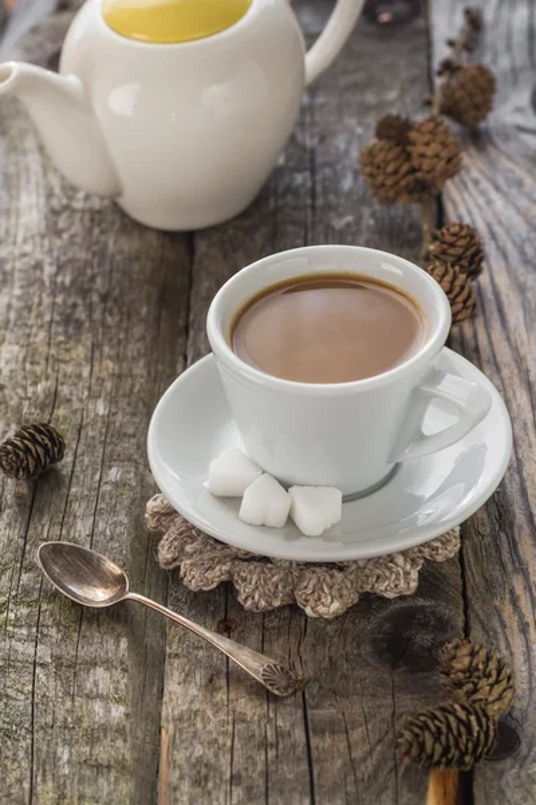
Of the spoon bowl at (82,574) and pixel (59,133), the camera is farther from pixel (59,133).
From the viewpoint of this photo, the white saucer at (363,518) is 61.7 cm away.
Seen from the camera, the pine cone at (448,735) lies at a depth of 55.1 cm.
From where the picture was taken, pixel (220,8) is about 75.7 cm away.
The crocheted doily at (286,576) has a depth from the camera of 61.3 cm.
